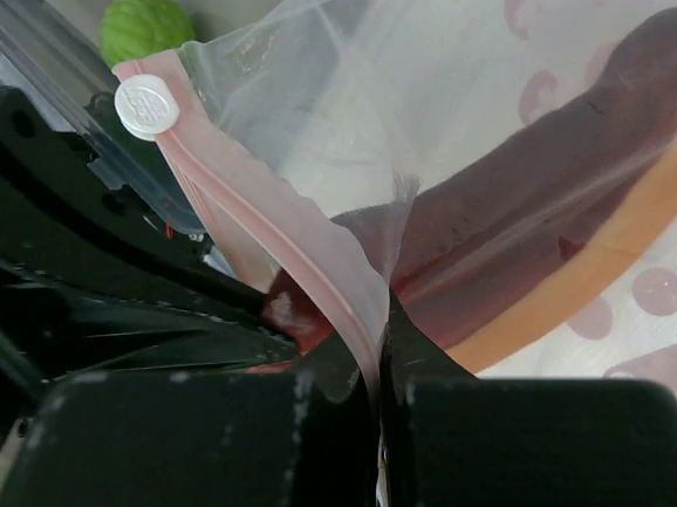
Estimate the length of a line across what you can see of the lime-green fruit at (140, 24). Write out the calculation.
Physical size: about 7.4 cm
Edge pixels: (101, 37), (184, 11)
Apparent size = sqrt((184 - 101)^2 + (37 - 11)^2) = 87 px
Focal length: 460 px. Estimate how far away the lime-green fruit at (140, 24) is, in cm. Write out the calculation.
Distance from the camera = focal length * physical size / apparent size = 460 * 7.4 / 87 = 39.1 cm
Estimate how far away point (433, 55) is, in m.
0.317
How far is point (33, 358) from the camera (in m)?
0.141
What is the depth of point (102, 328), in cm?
15.4
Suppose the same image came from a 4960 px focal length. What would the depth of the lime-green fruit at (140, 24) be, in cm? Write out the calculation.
Distance from the camera = focal length * physical size / apparent size = 4960 * 7.4 / 87 = 421.9 cm
